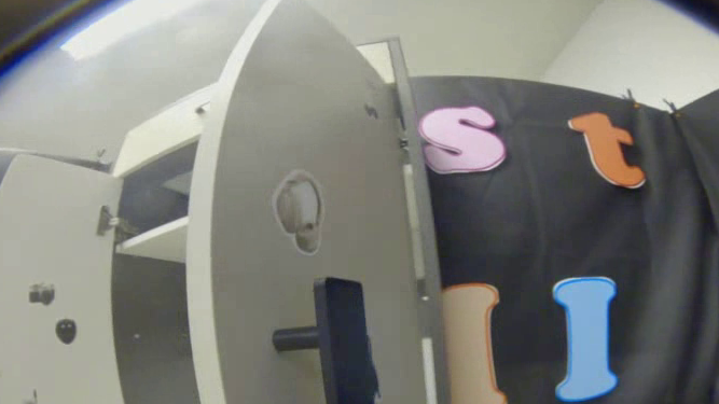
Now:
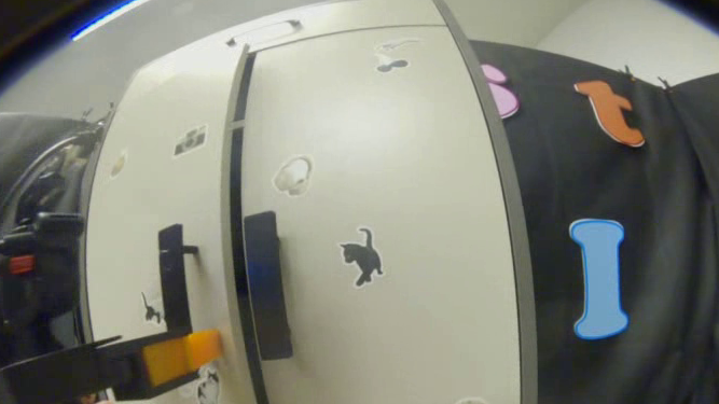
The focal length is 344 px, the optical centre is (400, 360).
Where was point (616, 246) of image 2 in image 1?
[605, 303]
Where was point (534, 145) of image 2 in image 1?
[519, 198]
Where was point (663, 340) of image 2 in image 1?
[656, 398]
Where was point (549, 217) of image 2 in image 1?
[531, 277]
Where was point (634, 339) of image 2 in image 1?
[623, 399]
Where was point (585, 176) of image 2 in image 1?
[576, 227]
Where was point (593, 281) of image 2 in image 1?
[578, 343]
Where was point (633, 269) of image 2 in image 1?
[624, 327]
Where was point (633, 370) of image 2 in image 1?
out of view
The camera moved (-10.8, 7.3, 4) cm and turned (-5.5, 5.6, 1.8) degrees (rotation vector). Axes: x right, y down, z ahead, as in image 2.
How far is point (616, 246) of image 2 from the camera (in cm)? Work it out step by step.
In image 1: (605, 303)
Lens distortion: too large to triangulate
Depth by eye ≈ 60.8 cm
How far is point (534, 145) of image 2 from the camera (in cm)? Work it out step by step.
In image 1: (519, 198)
Lens distortion: too large to triangulate
Depth by eye ≈ 55.9 cm
